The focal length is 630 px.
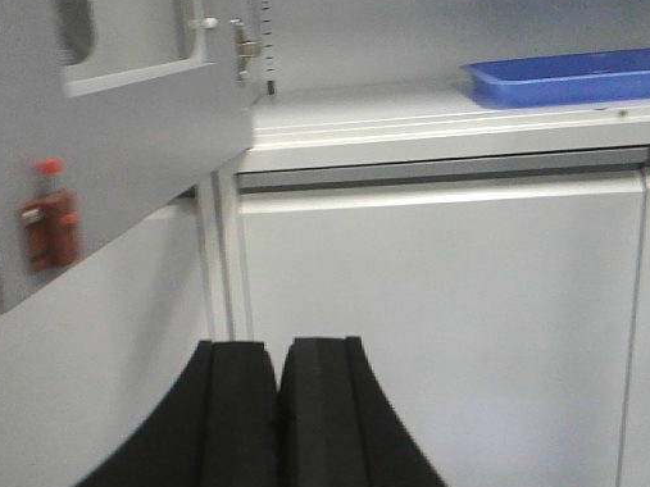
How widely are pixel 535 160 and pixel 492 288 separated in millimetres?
144

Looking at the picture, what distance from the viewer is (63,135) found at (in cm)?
33.0

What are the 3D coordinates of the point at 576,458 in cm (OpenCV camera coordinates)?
(28.9, 24.8, 77.3)

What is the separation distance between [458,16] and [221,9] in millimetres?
594

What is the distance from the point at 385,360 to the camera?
28.87 inches

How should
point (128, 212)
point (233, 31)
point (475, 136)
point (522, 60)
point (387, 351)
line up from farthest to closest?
point (522, 60)
point (387, 351)
point (475, 136)
point (233, 31)
point (128, 212)

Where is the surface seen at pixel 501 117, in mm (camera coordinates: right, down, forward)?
(185, -133, 680)

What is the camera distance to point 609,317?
732 millimetres

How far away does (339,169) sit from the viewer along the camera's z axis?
69.8cm

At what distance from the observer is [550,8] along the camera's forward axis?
1055 millimetres

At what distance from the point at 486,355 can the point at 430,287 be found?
0.338 feet

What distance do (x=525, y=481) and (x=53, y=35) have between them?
71.2 cm

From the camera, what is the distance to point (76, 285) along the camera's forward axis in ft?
2.358

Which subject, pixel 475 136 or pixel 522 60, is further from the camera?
pixel 522 60

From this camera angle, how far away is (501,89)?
2.471 ft

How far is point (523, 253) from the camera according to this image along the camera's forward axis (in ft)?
2.336

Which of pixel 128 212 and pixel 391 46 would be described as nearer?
pixel 128 212

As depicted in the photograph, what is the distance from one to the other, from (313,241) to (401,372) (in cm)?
18.5

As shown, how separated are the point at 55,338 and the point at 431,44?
2.467ft

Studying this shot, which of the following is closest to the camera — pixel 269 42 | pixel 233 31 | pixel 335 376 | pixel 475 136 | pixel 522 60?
pixel 335 376

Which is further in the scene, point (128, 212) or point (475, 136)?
point (475, 136)

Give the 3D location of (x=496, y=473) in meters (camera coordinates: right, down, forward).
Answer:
(0.201, 0.271, 0.781)

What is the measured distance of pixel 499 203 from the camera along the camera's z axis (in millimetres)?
695
